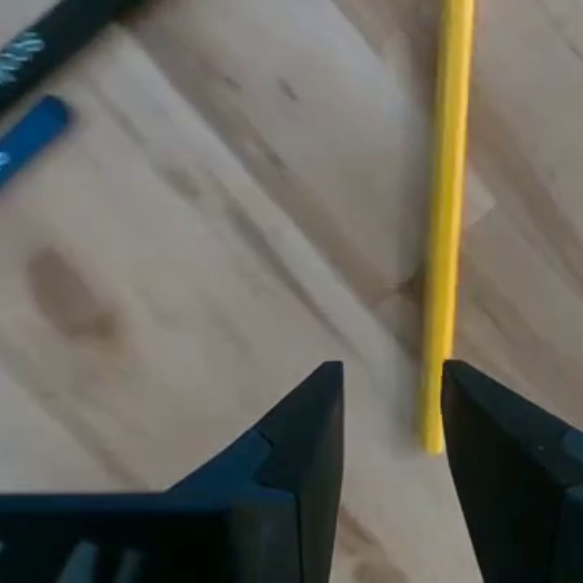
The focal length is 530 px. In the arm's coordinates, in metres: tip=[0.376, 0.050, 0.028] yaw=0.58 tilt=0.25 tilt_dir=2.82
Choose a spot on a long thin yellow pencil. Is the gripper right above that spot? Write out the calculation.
Long thin yellow pencil: at (441, 334)
Where the gripper would land: (407, 339)
Gap right in the picture ≈ 0.009 m
Gap up in the picture ≈ 0.003 m
Picture right, in the arm's axes = (cos(yaw), sin(yaw)) = (cos(0.58), sin(0.58)) = (0.836, 0.548)
Picture up, in the arm's axes = (-sin(yaw), cos(yaw)) = (-0.548, 0.836)
Move = gap right × picture right + gap up × picture up = 0.009 × (0.836, 0.548) + 0.003 × (-0.548, 0.836) = (0.006, 0.007) m
Goal = tip + move = (0.376, 0.050) + (0.006, 0.007) = (0.382, 0.057) m
Distance to move = √(0.006² + 0.007²) = 0.009 m
Lined up (within 0.02 m)? 0.009 < 0.02, so yes
